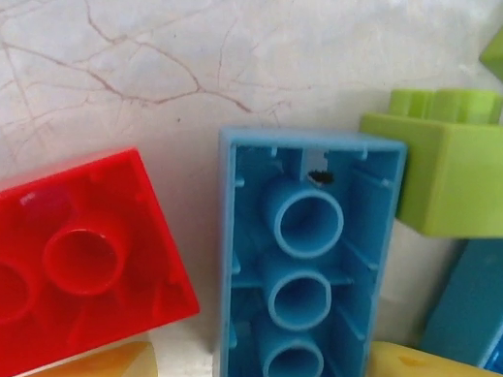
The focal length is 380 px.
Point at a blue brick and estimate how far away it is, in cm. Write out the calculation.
Pixel: (309, 195)
Edge pixels: (221, 282), (379, 286)
Size in pixels = sqrt((379 - 221)^2 + (286 - 282)^2) = 158 px
Actual size ≈ 3.0 cm
Depth = focal length * actual size / size in pixels = 380 * 3.0 / 158 = 7.2 cm
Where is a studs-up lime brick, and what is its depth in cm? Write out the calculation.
Pixel: (484, 178)
Edge pixels: (465, 90), (465, 236)
Size in pixels = 236 - 90 = 146 px
Actual size ≈ 2.5 cm
Depth = focal length * actual size / size in pixels = 380 * 2.5 / 146 = 6.5 cm
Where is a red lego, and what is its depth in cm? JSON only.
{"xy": [68, 267], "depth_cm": 6.7}
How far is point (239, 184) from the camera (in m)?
0.065
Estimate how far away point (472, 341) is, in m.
0.089
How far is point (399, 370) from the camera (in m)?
0.074
